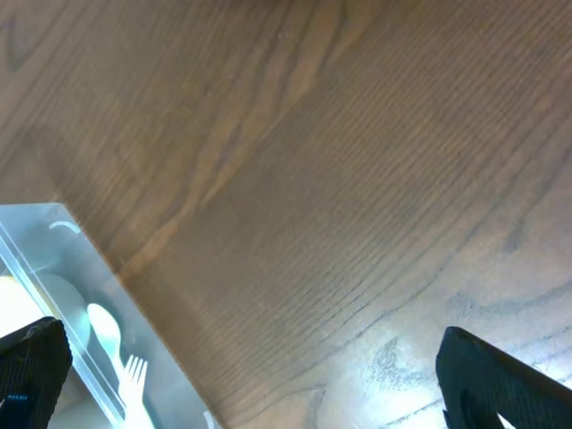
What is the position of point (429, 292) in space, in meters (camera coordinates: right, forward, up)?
(0.102, 0.289, -0.056)

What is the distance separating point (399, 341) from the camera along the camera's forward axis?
299 millimetres

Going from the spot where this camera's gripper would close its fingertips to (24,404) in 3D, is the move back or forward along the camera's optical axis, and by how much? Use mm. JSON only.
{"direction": "back", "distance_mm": 17}

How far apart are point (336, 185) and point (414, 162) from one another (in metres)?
0.056

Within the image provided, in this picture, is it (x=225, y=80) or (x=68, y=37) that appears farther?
(x=68, y=37)

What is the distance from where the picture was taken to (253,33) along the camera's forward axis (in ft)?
0.985

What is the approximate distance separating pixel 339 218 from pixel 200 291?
141 millimetres

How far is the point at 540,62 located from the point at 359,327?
0.703 feet

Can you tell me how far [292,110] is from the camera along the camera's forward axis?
0.982ft

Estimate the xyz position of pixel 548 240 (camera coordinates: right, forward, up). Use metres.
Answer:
(0.168, 0.265, -0.016)

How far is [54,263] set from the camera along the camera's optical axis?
1.242 ft

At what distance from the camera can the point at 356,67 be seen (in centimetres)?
28.3

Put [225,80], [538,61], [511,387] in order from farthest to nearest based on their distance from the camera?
[225,80] → [538,61] → [511,387]

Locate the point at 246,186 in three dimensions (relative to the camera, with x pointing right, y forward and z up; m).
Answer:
(-0.034, 0.318, 0.023)

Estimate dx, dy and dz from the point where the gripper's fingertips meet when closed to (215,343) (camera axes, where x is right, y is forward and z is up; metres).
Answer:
(-0.055, 0.251, -0.083)

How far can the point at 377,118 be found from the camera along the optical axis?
11.17 inches

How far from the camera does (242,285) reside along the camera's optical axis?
0.330 m

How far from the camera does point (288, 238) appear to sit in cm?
31.3

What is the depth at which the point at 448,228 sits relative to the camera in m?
0.280

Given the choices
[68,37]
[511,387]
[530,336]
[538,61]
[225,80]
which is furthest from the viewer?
[68,37]

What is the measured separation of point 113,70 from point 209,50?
0.099 metres

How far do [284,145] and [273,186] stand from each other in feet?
0.109

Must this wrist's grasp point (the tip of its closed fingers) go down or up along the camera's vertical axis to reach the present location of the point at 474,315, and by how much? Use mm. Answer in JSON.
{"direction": "down", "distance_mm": 36}

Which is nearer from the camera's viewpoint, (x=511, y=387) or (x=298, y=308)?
(x=511, y=387)

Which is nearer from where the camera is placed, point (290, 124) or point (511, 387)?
point (511, 387)

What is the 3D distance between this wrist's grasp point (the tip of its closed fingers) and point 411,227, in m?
0.217

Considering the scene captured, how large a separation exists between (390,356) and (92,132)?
329 millimetres
